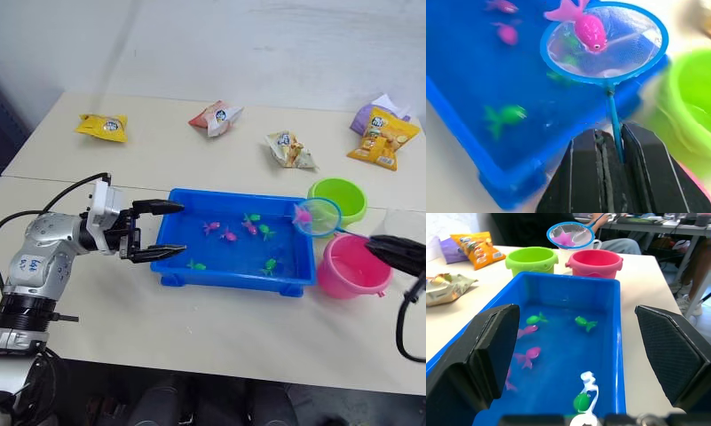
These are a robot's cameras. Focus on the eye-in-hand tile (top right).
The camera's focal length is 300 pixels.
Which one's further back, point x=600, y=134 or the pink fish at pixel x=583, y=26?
the pink fish at pixel x=583, y=26
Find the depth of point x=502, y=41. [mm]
336 millimetres
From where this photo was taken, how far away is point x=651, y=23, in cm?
17.7 centimetres
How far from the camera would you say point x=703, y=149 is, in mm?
216 millimetres
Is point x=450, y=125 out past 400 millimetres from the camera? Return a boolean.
false
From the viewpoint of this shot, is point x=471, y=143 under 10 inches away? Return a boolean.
true
